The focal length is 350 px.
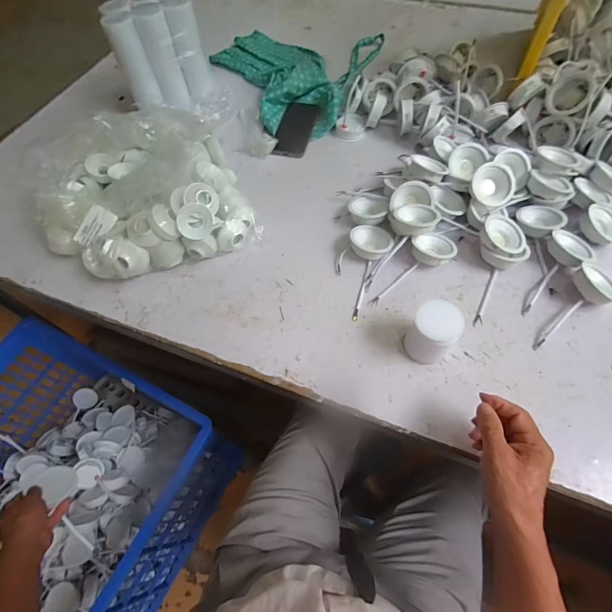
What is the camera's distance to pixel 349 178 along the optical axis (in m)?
0.704

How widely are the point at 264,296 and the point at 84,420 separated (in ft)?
2.918

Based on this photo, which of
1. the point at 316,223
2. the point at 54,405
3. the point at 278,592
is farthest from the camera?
the point at 54,405

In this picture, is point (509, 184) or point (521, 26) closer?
point (509, 184)

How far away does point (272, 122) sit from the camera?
77.8cm

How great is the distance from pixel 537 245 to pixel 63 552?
3.813ft

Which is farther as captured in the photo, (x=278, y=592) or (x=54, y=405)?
(x=54, y=405)

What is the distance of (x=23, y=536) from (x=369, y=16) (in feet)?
4.504

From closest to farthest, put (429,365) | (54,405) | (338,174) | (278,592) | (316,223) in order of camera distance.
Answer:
(278,592) → (429,365) → (316,223) → (338,174) → (54,405)

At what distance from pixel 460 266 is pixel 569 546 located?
1039mm

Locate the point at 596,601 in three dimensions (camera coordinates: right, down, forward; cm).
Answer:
(81.3, 82.5, 100.7)

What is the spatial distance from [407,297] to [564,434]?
0.263 meters

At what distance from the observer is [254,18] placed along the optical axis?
1053 millimetres

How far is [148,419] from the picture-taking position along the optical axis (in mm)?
1121

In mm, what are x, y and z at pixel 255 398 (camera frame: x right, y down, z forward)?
(-161, 295, 1131)

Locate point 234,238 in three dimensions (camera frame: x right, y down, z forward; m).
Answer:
(-0.120, -0.115, 0.595)

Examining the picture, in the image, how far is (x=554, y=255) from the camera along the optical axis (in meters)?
0.571

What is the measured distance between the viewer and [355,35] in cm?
94.0

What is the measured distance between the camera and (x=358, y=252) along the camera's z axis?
59.3cm

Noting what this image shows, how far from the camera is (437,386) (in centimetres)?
48.9

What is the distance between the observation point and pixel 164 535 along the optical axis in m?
0.858

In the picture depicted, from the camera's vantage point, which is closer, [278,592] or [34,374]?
[278,592]

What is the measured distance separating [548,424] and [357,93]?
705 mm
